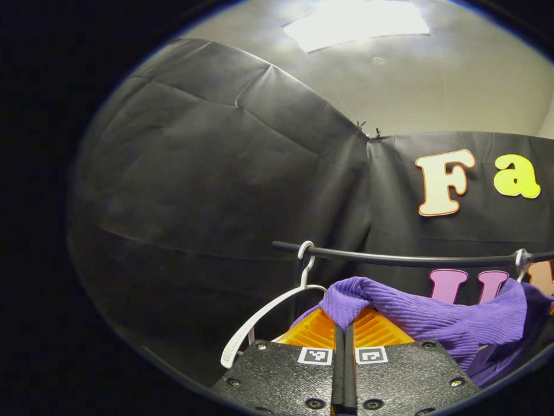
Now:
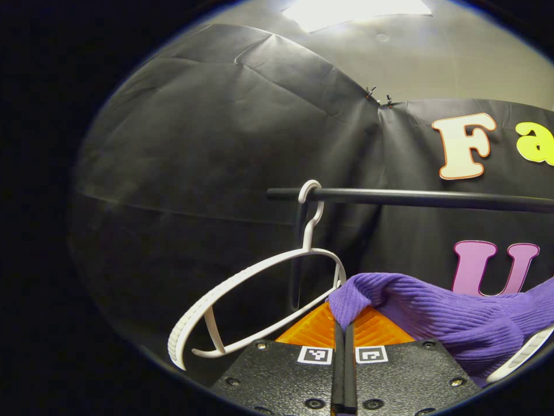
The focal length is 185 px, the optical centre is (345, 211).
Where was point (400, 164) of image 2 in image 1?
[384, 200]
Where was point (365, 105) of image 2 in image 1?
[355, 141]
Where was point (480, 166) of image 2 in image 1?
[456, 204]
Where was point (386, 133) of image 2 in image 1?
[373, 169]
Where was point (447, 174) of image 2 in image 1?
[426, 211]
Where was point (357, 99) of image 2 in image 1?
[348, 136]
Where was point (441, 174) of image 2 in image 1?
[420, 211]
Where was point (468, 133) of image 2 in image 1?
[448, 170]
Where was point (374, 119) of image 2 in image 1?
[362, 156]
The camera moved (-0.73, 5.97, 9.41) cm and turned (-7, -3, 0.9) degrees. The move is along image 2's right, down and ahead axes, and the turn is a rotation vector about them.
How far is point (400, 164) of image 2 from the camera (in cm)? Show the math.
In image 1: (384, 200)
Lens distortion: too large to triangulate
Estimated depth ≈ 72.3 cm
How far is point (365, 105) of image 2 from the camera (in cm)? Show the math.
In image 1: (355, 141)
Lens distortion: too large to triangulate
Estimated depth ≈ 77.6 cm
